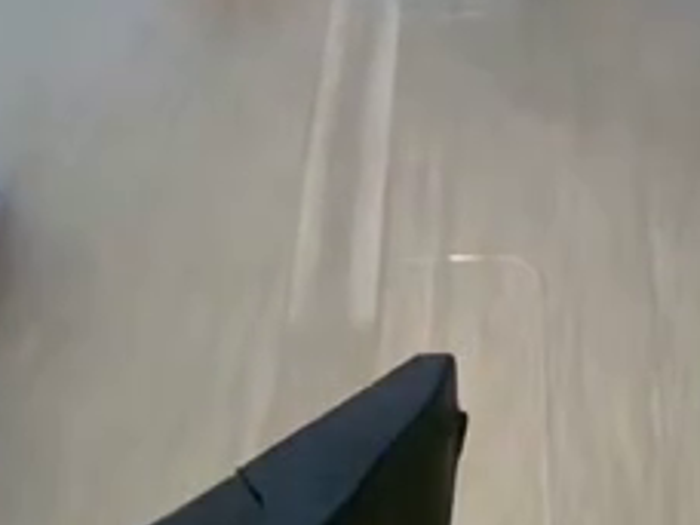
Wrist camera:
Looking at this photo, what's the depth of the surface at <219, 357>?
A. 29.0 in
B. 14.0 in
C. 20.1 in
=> B. 14.0 in
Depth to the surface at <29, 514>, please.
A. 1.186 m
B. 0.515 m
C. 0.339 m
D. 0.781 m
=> C. 0.339 m
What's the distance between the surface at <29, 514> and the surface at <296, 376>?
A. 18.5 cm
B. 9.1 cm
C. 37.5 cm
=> B. 9.1 cm
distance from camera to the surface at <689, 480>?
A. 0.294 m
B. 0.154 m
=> A. 0.294 m
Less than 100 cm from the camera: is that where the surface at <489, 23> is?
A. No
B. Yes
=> B. Yes
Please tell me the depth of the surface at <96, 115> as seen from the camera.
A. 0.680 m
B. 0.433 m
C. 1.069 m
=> B. 0.433 m
